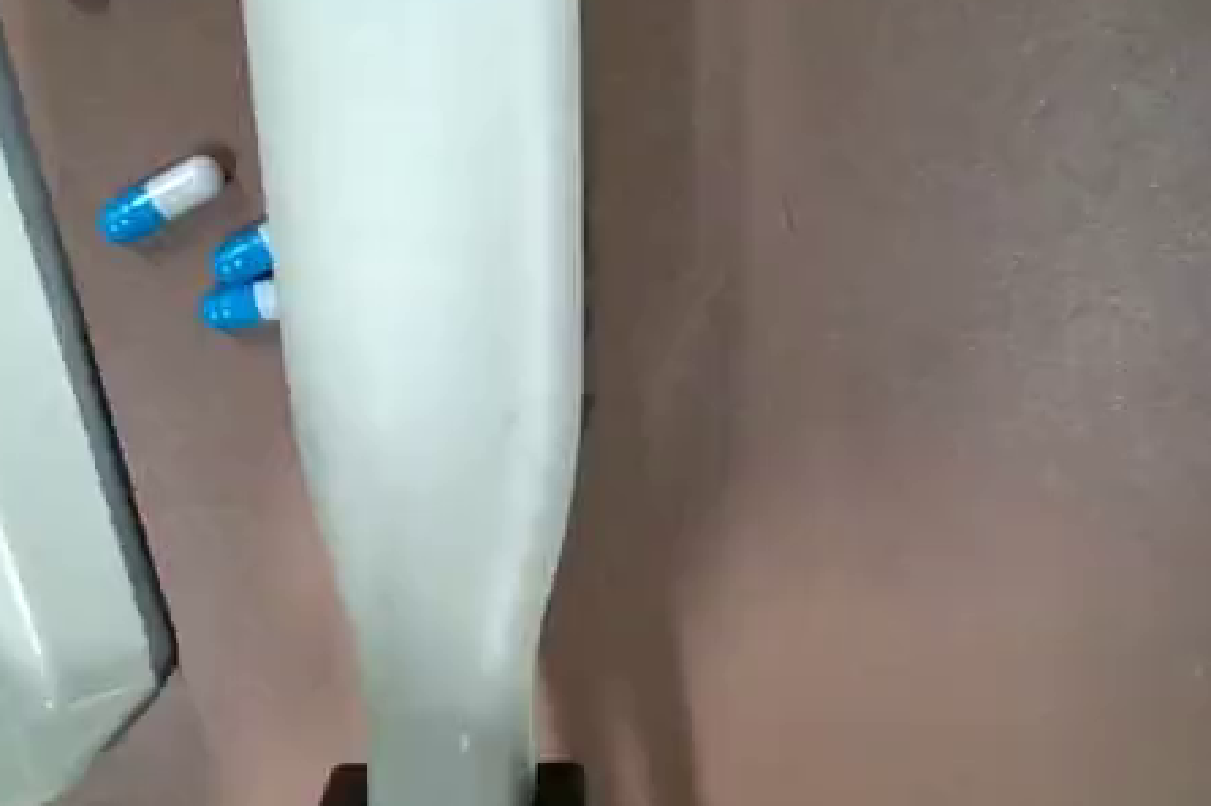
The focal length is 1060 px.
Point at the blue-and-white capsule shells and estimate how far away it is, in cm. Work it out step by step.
Pixel: (164, 196)
Edges: (103, 229), (220, 171)
Size in pixels = sqrt((220 - 103)^2 + (229 - 171)^2) = 131 px
Real size: about 2.1 cm
Distance from the camera = focal length * real size / size in pixels = 1060 * 2.1 / 131 = 17.0 cm
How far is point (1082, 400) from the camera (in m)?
0.20
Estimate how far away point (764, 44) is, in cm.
17.2
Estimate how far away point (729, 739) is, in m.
0.21
